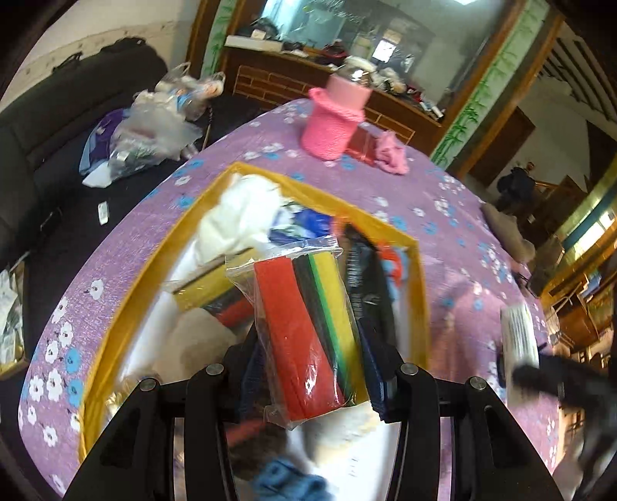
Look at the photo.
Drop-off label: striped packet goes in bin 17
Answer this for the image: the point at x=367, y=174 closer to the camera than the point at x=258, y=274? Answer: no
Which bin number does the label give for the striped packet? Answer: Bin 17
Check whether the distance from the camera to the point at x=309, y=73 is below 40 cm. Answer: no
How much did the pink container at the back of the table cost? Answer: Can't tell from the photo
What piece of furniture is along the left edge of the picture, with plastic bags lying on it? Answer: A black sofa
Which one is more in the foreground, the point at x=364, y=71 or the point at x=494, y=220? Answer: point at x=364, y=71
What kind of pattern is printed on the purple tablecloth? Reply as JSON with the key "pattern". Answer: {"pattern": "floral"}
